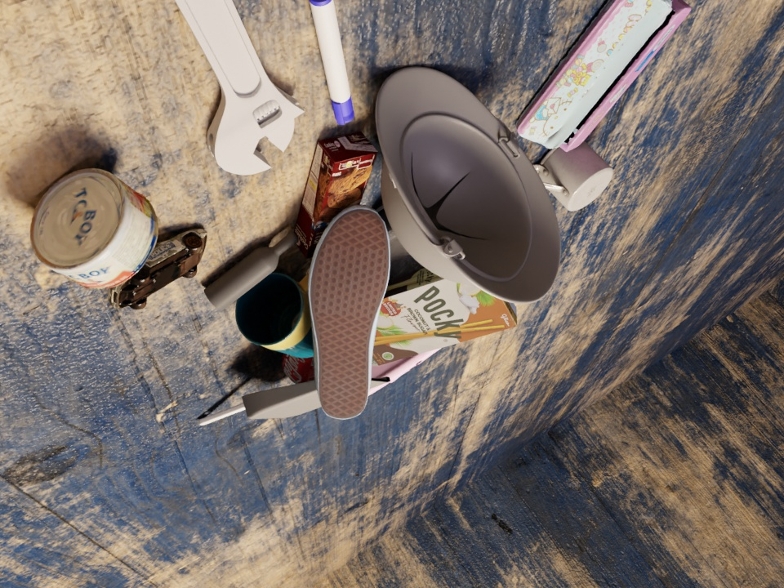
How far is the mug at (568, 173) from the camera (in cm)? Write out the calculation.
Opposite edges: (550, 150), (597, 197)
Real size across the view ≈ 9.1 cm
Apparent size = sqrt((597 - 550)^2 + (197 - 150)^2) = 66 px
Focal length ≈ 750 px
Depth = focal length * real size / apparent size = 750 * 9.1 / 66 = 103.4 cm
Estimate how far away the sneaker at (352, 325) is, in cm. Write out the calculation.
Opposite edges: (364, 206), (328, 416)
Real size across the view ≈ 23.6 cm
Apparent size = sqrt((364 - 328)^2 + (416 - 206)^2) = 213 px
Depth = focal length * real size / apparent size = 750 * 23.6 / 213 = 83.1 cm
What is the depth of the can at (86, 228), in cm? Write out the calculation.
Opposite edges: (30, 228), (158, 228)
Real size across the view ≈ 9.8 cm
Apparent size = 158 - 30 = 128 px
Depth = focal length * real size / apparent size = 750 * 9.8 / 128 = 57.4 cm
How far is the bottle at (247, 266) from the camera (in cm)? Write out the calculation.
Opposite edges: (210, 302), (295, 235)
Real size across the view ≈ 11.5 cm
Apparent size = sqrt((295 - 210)^2 + (302 - 235)^2) = 108 px
Depth = focal length * real size / apparent size = 750 * 11.5 / 108 = 79.9 cm
